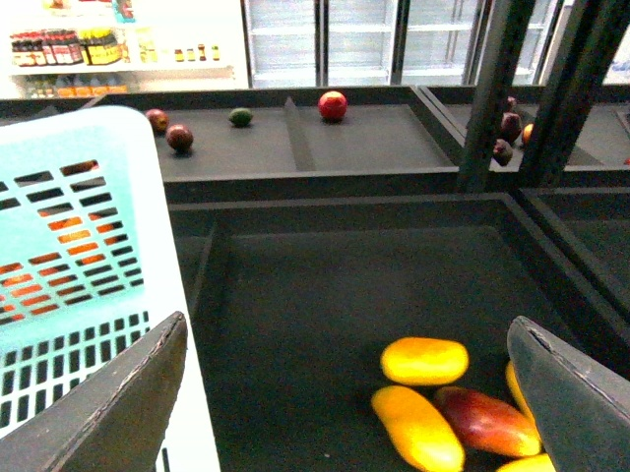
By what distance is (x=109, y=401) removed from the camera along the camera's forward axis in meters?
0.069

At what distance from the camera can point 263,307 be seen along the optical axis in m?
0.668

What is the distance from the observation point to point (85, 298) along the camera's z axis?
376 mm

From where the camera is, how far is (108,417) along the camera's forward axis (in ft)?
0.223

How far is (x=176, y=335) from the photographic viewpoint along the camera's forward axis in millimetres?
92

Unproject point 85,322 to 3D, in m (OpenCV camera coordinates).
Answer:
(-0.224, 0.079, 0.379)

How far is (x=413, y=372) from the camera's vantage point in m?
0.518

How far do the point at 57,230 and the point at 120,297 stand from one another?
0.327ft

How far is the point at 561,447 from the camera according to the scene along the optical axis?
0.267 ft

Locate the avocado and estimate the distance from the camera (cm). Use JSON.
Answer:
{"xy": [241, 117], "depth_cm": 115.2}

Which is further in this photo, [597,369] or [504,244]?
[504,244]

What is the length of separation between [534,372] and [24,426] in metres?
0.101

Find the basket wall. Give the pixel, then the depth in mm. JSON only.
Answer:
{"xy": [69, 247], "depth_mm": 321}

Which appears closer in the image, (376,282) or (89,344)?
(89,344)

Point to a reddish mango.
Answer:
[487, 422]

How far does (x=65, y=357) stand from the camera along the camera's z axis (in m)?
0.361

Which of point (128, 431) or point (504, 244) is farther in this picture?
point (504, 244)

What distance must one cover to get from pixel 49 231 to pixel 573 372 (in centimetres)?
34.8

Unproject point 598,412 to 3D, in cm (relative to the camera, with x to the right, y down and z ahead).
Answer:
(5.2, 3.2, 7.2)

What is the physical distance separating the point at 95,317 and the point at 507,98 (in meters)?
0.764
